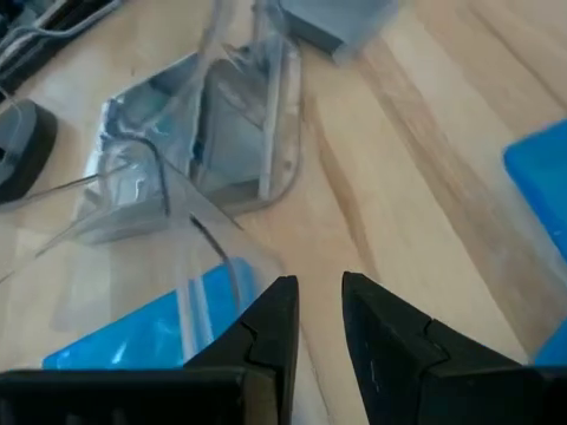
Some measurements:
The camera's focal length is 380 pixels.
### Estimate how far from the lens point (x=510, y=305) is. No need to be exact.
16 cm

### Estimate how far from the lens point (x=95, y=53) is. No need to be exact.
49 cm

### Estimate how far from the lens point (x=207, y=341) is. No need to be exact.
21 cm

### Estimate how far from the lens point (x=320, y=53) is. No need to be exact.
28 cm

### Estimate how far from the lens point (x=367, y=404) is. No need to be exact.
8 cm

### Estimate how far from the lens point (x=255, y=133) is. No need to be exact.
28 cm

